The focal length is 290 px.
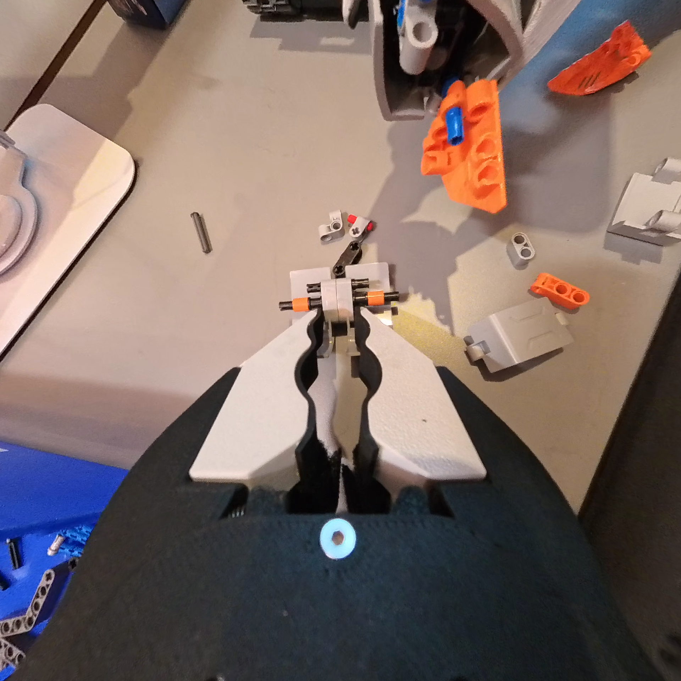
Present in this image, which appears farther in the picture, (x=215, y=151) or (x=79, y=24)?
(x=79, y=24)

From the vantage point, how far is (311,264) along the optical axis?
176 millimetres

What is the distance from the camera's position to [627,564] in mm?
106

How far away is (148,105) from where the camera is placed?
236 millimetres

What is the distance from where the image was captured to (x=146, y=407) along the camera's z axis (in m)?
0.179

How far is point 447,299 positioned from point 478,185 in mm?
75

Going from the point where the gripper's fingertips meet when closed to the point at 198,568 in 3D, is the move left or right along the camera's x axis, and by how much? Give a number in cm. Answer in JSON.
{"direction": "left", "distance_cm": 2.3}

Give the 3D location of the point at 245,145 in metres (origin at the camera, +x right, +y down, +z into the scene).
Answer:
(-0.069, -0.141, 0.206)

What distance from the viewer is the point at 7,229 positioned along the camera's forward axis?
0.221 m

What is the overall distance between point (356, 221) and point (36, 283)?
244 mm

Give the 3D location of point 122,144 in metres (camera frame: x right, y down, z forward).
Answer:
(-0.178, -0.160, 0.233)

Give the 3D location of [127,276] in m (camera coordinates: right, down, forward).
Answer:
(-0.151, -0.046, 0.203)

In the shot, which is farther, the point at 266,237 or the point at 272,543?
the point at 266,237

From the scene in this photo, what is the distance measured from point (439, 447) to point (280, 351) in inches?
2.37

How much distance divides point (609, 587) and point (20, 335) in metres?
0.367

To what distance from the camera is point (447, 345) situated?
15.0 centimetres

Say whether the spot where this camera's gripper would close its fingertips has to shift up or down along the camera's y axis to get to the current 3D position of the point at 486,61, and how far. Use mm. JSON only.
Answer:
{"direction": "up", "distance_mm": 68}

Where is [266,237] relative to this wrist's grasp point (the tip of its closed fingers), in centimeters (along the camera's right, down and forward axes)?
(-4.8, -5.2, 3.5)

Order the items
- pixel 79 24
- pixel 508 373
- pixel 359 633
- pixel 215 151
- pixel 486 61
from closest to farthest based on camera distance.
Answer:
pixel 359 633 < pixel 486 61 < pixel 508 373 < pixel 215 151 < pixel 79 24

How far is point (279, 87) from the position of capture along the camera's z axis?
211 mm

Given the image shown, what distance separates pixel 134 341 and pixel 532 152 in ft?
0.888

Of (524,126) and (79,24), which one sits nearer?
(524,126)

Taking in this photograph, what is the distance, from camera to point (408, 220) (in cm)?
16.9

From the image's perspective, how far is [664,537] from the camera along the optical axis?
10.4cm

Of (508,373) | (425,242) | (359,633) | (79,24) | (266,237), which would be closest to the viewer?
(359,633)

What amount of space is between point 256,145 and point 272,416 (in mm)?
209

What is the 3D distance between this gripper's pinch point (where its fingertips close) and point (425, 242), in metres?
0.065
